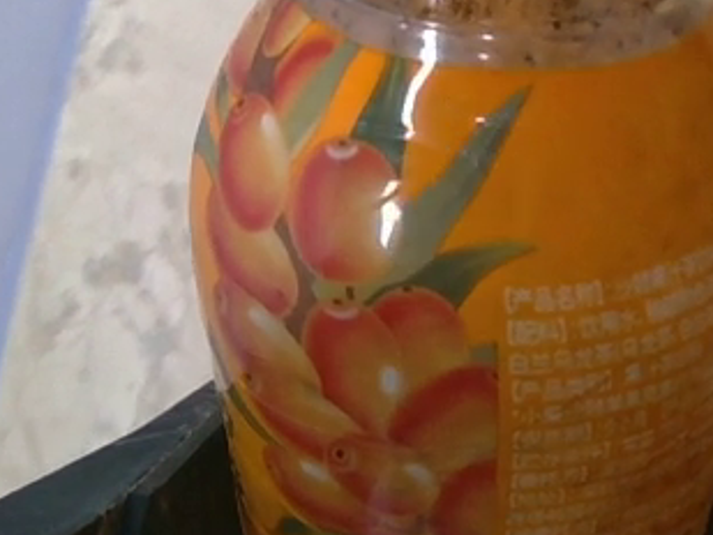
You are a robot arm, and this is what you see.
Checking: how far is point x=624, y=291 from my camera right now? 0.07 m
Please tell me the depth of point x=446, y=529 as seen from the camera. 0.09 m
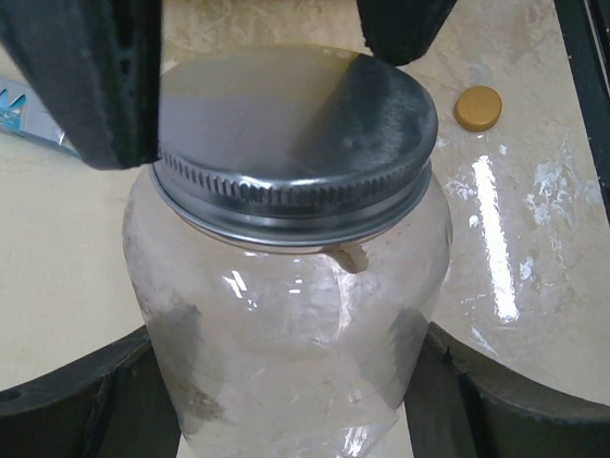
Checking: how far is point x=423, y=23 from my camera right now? 0.09 m
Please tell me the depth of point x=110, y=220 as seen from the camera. 0.44 m
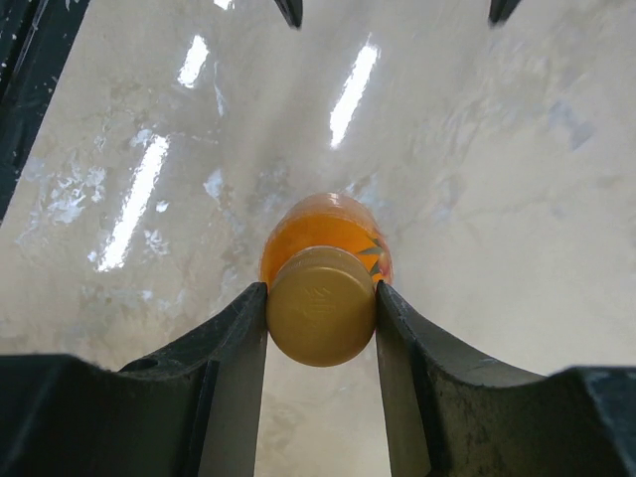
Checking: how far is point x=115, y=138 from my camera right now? 0.32 m
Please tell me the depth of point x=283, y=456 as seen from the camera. 0.38 m
